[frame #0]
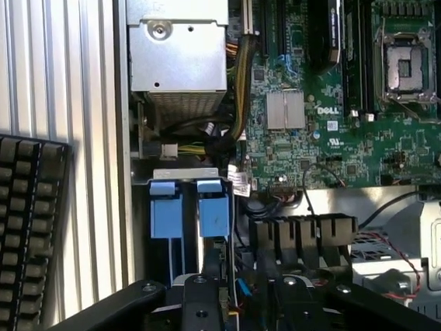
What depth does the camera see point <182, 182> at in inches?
8.6 in
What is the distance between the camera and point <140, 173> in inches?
8.7 in
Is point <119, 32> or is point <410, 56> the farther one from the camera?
point <410, 56>
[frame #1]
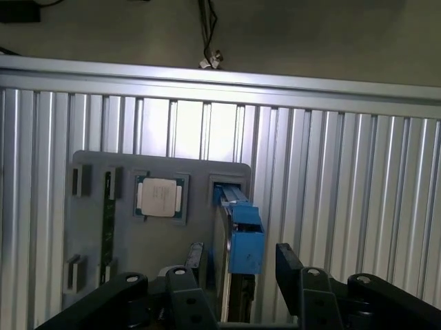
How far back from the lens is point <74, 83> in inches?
12.1 in
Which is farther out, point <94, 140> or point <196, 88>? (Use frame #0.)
point <94, 140>
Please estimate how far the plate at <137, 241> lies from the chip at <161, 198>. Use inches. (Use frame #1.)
2.5 in
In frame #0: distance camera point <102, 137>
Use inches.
14.2 in
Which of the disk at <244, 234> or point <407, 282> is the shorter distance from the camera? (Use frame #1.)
the disk at <244, 234>
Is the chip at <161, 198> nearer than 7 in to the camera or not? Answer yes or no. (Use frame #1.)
no
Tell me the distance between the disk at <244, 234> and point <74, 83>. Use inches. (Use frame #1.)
10.7 in
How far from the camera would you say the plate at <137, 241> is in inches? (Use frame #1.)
12.4 in
